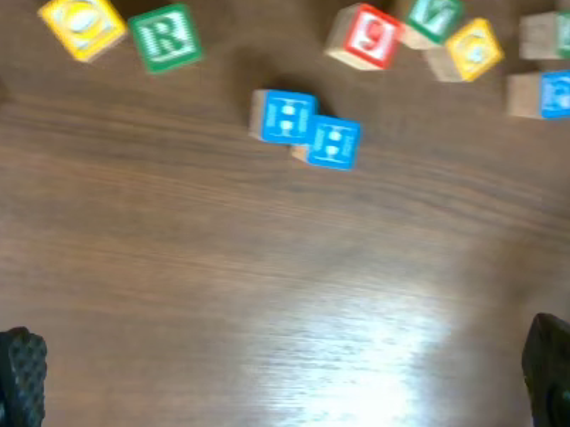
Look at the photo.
> Hand placement for shoving the yellow-faced cube located at column 78, row 13 away from the gripper: right or left side of it, from the camera's view?
right
> Is the yellow-faced cube located at column 78, row 13 farther from the right or left edge of the photo?
right
